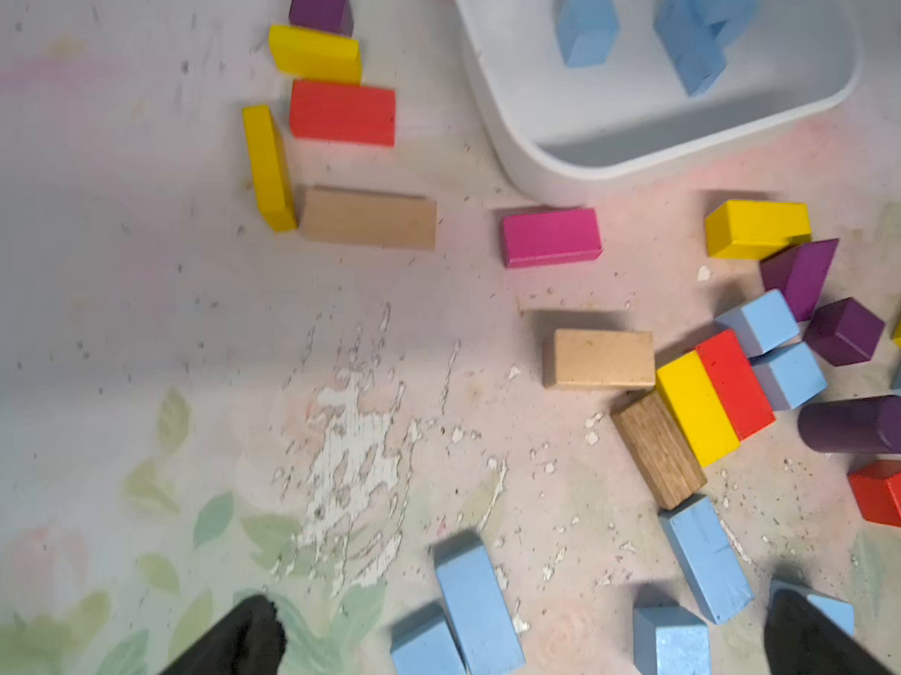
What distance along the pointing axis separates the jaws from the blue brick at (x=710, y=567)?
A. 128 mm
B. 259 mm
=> A.
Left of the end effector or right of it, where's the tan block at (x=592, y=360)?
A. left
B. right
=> B.
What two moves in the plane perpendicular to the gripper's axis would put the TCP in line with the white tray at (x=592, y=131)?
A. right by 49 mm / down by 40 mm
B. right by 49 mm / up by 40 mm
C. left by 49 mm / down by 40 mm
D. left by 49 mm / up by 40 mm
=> B.
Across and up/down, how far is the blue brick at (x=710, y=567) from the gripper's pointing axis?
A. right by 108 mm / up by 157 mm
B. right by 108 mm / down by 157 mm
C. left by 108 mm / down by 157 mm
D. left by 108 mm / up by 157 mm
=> B.
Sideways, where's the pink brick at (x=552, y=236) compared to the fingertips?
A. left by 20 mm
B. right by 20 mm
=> B.
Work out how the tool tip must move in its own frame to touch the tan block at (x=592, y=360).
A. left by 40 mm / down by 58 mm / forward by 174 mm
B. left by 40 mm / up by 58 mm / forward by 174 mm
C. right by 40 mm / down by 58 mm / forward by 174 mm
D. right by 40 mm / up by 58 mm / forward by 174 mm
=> C.
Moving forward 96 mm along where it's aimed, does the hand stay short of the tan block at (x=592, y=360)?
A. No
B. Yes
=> B.
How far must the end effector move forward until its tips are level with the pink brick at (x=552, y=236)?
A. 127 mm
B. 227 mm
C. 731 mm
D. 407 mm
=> B.
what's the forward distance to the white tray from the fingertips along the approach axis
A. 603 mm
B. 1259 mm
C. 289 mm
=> C.
